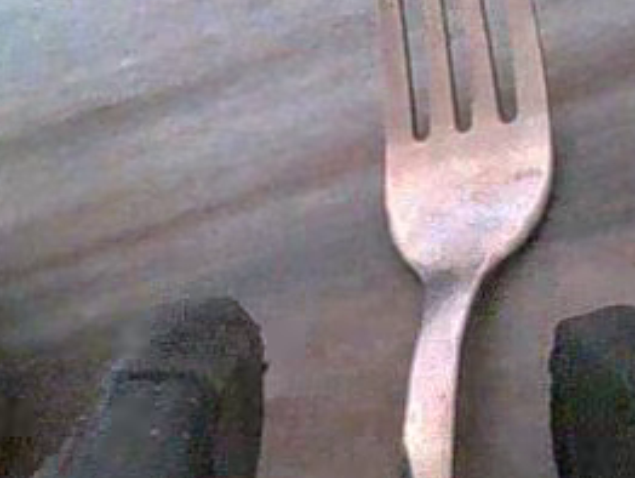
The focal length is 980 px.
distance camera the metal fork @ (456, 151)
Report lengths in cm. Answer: 13.2cm
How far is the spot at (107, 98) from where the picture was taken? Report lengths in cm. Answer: 18.5cm
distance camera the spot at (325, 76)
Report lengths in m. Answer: 0.158m
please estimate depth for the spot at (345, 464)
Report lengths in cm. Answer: 10.7cm
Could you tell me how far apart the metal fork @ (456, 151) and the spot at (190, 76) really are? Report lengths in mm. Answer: 64mm
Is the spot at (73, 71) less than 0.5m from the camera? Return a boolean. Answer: true
